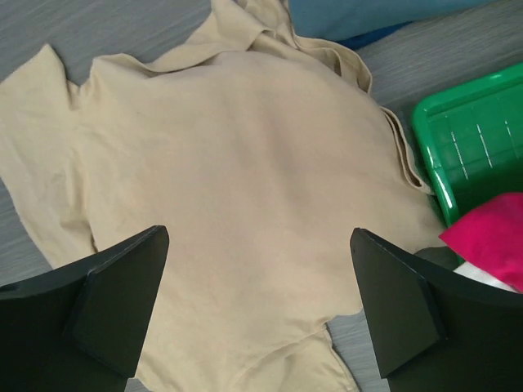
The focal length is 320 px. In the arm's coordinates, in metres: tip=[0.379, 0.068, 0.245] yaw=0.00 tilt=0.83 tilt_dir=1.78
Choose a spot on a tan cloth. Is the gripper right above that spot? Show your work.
Tan cloth: pixel (233, 142)
Spot straight below the gripper: (302, 198)
Gap right in the image ≈ -0.084 m
Gap up in the image ≈ 0.064 m
Image right, in the arm's axes = (cos(yaw), sin(yaw)) = (cos(0.00), sin(0.00)) = (1.000, 0.000)
Image up, in the arm's axes = (-sin(yaw), cos(yaw)) = (0.000, 1.000)
Move = gap right × image right + gap up × image up = -0.084 × (1.000, 0.000) + 0.064 × (0.000, 1.000) = (-0.084, 0.064) m
Target = tip + move = (0.379, 0.068) + (-0.084, 0.064) = (0.295, 0.132) m
Length of the move = √((-0.084)² + 0.064²) = 0.106 m
Lined up (within 0.02 m)? 0.106 ≥ 0.02, so no
